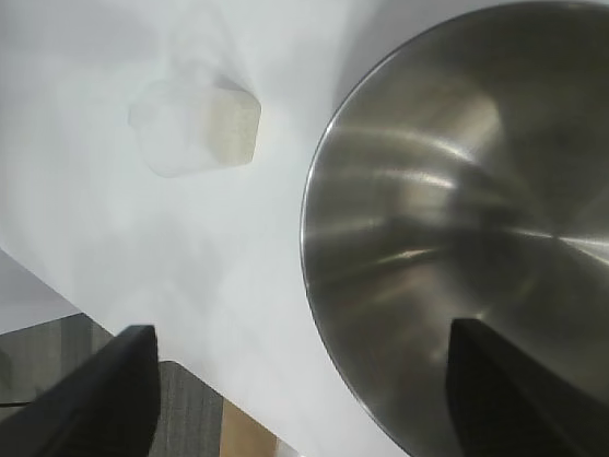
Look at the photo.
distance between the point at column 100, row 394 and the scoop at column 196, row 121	28.8 centimeters.
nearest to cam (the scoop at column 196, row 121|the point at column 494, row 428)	The point at column 494, row 428.
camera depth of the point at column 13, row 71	64.4 centimeters.
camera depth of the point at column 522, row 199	29.0 centimeters.
